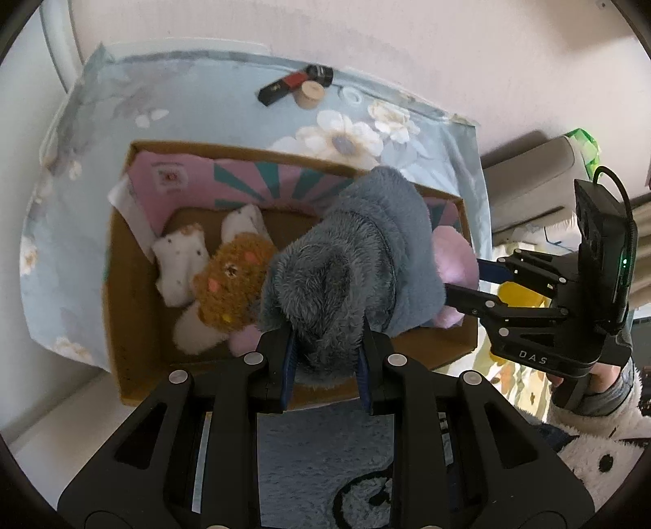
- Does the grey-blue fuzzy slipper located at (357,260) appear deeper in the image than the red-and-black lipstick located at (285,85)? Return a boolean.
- false
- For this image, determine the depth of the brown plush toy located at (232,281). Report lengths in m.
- 0.176 m
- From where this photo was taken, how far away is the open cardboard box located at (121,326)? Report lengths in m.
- 0.131 m
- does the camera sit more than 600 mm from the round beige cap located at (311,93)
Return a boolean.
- false
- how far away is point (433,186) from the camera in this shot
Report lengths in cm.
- 39.5 cm
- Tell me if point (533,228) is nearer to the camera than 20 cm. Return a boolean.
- false
